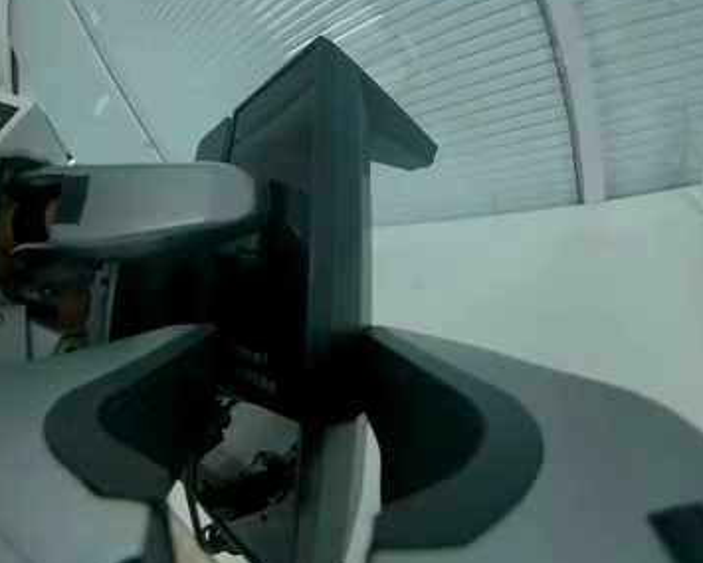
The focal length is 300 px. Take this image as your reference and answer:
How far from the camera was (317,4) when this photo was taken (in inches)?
14.08

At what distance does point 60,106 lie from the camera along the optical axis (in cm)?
90.5

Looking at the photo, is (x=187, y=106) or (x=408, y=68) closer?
(x=408, y=68)

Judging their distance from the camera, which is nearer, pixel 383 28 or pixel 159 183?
pixel 159 183

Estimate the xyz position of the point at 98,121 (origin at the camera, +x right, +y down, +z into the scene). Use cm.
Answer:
(-105.3, -59.9, 84.3)

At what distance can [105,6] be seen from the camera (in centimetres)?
42.6

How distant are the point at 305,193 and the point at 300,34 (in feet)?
1.68

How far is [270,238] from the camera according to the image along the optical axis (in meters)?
0.11

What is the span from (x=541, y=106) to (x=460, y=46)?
0.518 ft

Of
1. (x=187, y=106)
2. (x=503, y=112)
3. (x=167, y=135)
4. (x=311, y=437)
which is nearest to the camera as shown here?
(x=311, y=437)

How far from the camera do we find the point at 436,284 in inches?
18.88

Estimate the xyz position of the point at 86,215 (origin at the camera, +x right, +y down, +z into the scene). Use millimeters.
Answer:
(-89, -17, 76)

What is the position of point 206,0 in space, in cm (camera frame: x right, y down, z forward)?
(-28.6, -55.9, 38.4)

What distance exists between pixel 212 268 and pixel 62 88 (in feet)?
5.37

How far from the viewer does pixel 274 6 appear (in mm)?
375

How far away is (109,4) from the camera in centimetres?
42.1

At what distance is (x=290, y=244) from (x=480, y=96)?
466 millimetres

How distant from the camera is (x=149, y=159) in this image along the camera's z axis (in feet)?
2.82

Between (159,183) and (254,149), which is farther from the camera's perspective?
(254,149)

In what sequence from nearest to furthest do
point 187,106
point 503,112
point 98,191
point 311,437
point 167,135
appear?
point 98,191 → point 311,437 → point 503,112 → point 187,106 → point 167,135

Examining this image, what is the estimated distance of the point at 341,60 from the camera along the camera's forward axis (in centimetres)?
10.0

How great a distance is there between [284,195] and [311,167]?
16mm

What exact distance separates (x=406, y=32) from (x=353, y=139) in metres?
0.42
